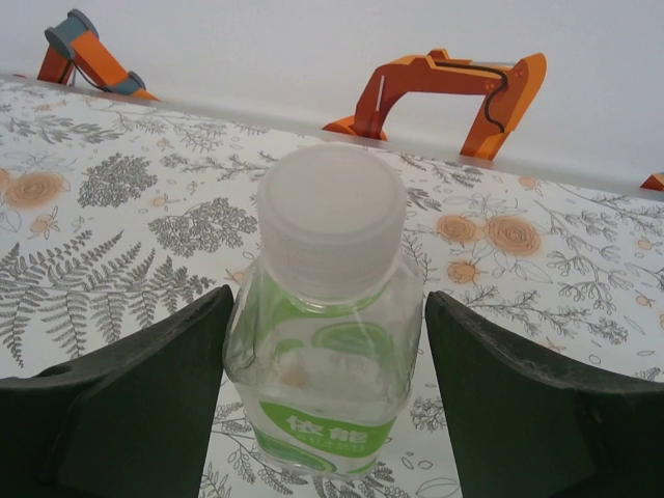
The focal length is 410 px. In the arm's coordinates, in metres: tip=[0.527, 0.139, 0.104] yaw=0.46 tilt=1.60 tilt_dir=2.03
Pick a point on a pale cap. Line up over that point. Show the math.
Pale cap: at (329, 213)
Spot straight below the gripper: (329, 299)
Gap right in the image: about -0.001 m
Gap up in the image: about -0.023 m, ignoring height (the point only appears above the landing spot because of the viewpoint)
Image right, in the arm's axes = (cos(yaw), sin(yaw)) = (cos(0.46), sin(0.46)) = (0.896, 0.444)
Image up, in the arm's axes = (-sin(yaw), cos(yaw)) = (-0.444, 0.896)
Move = gap right * image right + gap up * image up = -0.001 * (0.896, 0.444) + (-0.023) * (-0.444, 0.896) = (0.009, -0.021) m
Target = tip + move = (0.527, 0.139) + (0.009, -0.021) = (0.536, 0.118) m
Length of the move = sqrt(0.009^2 + (-0.021)^2) = 0.023 m
Lined up to begin with (within 0.02 m)? 0.023 >= 0.02, so no
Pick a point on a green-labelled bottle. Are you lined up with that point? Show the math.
Green-labelled bottle: at (323, 384)
Spot straight below the gripper: (329, 299)
Gap right in the image: about -0.002 m
Gap up in the image: about -0.038 m
Image right, in the arm's axes = (cos(yaw), sin(yaw)) = (cos(0.46), sin(0.46)) = (0.896, 0.444)
Image up, in the arm's axes = (-sin(yaw), cos(yaw)) = (-0.444, 0.896)
Move = gap right * image right + gap up * image up = -0.002 * (0.896, 0.444) + (-0.038) * (-0.444, 0.896) = (0.015, -0.035) m
Target = tip + move = (0.527, 0.139) + (0.015, -0.035) = (0.542, 0.104) m
Length of the move = sqrt(0.015^2 + (-0.035)^2) = 0.038 m
Lined up (within 0.02 m)? 0.038 >= 0.02, so no
